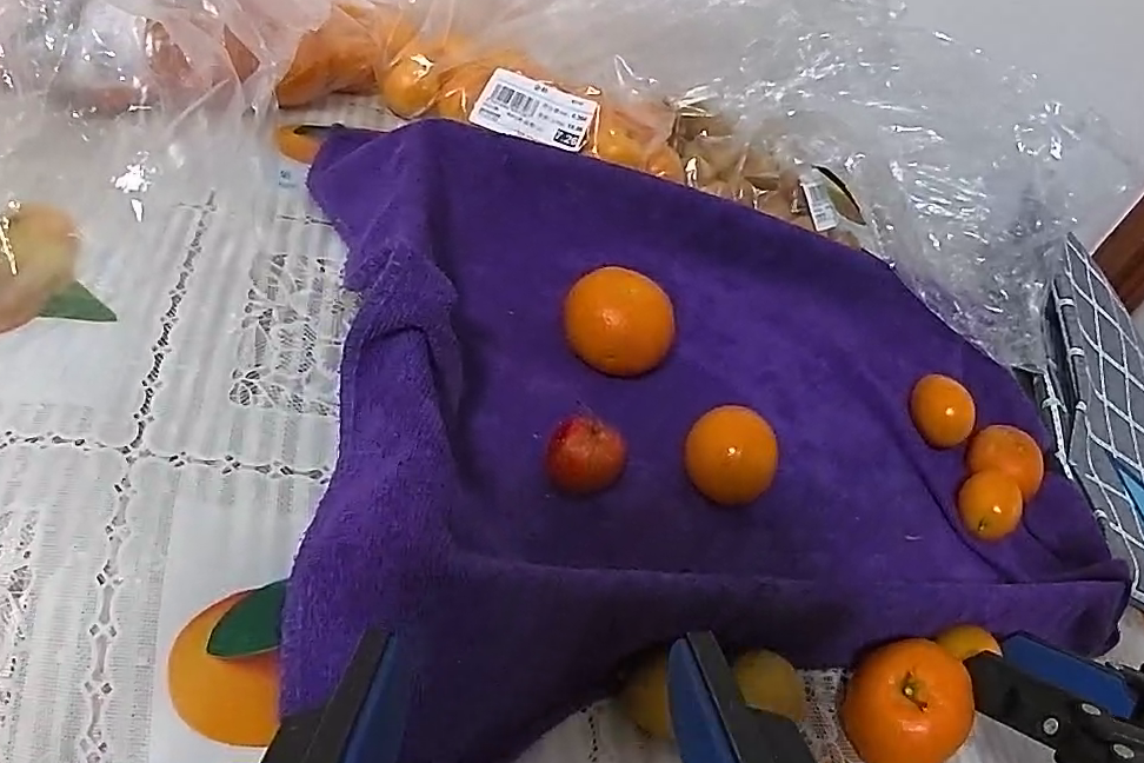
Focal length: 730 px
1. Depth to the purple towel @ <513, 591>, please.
15.1 cm
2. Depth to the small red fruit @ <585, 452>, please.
20.8 cm
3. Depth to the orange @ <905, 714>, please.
18.4 cm
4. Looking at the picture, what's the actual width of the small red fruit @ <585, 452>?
2.3 cm
